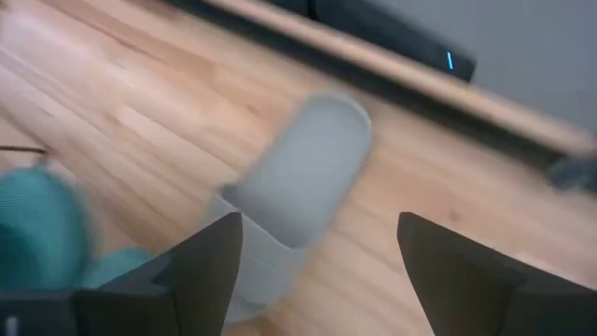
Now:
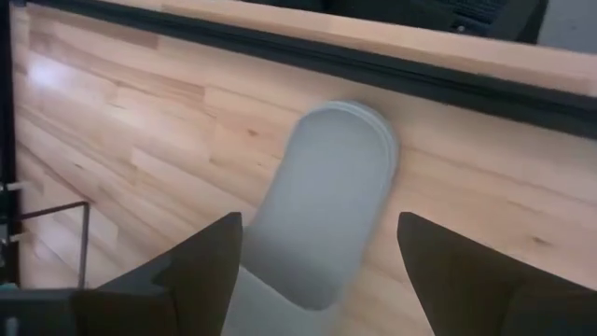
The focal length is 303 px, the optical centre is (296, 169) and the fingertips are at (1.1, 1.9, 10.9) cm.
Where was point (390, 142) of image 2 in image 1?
[370, 134]
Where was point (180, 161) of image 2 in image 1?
[170, 123]
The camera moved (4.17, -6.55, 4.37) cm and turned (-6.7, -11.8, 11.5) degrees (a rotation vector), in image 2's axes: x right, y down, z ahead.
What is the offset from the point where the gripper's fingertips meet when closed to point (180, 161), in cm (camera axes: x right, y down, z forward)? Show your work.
Match in image 1: (170, 123)
Lens distortion: small
With the camera's turn undone = (170, 123) rotated by (6.7, 11.8, -11.5) degrees = (227, 109)
Disparity in y = 109 - 161 = -52 px
Pixels from centre = 109 - 169 = -60 px
Depth = (focal length * move down - pixels from centre * move ahead) / disparity = (303 * (-6.55) - (-60) * 4.37) / (-52) = (-1984.65 - (-262.2)) / (-52) = -1722.45 / (-52) = 33.1 cm
Right of the camera = (x - centre x) * depth / focal length = (180 - 296) * 33.1 / 303 = -12.7 cm
Down from the camera = (y - centre y) * depth / focal length = (161 - 169) * 33.1 / 303 = -0.9 cm
Offset = (right, down, depth) - fingertips = (-12.7, -0.9, 33.1) - (1.1, 1.9, 10.9) = (-13.8, -2.8, 22.2) cm
If I closed now, would that point be between the fingertips? no
